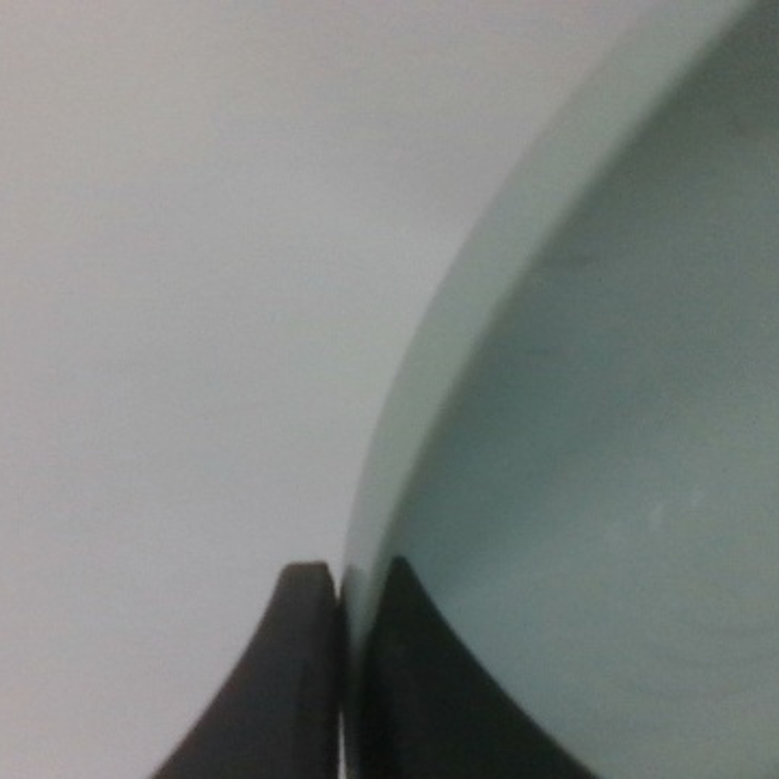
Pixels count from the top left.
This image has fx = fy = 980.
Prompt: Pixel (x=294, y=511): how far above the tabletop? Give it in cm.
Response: roughly 0cm

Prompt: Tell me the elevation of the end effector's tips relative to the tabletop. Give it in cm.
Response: roughly 15cm

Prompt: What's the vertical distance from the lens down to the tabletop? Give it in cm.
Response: roughly 25cm

